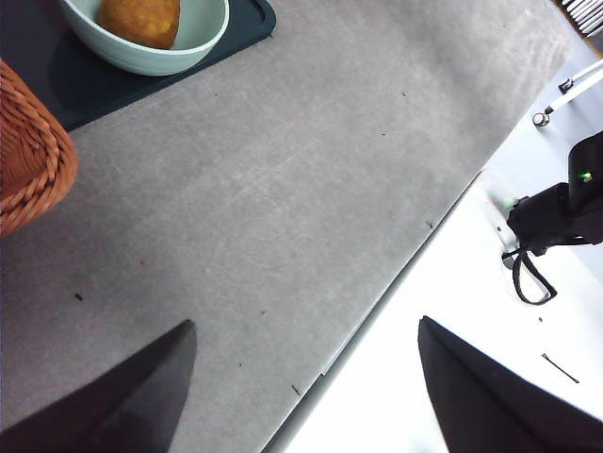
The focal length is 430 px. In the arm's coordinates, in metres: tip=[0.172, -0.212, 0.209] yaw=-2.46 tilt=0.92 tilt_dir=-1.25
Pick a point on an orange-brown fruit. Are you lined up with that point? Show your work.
Orange-brown fruit: pixel (141, 20)
Where the gripper would land if it went straight down: (187, 398)
Error right in the picture ≈ -0.076 m
Error up in the picture ≈ 0.243 m
Picture right, in the arm's axes = (cos(yaw), sin(yaw)) = (cos(-2.46), sin(-2.46)) = (-0.777, -0.630)
Picture up, in the arm's axes = (-sin(yaw), cos(yaw)) = (0.630, -0.777)
Move = error right × picture right + error up × picture up = -0.076 × (-0.777, -0.630) + 0.243 × (0.630, -0.777) = (0.212, -0.141) m
Goal = tip + move = (0.172, -0.212) + (0.212, -0.141) = (0.384, -0.353) m
Length of the move = √(0.212² + (-0.141)²) = 0.255 m
Lined up (within 0.02 m)? 0.255 ≥ 0.02, so no
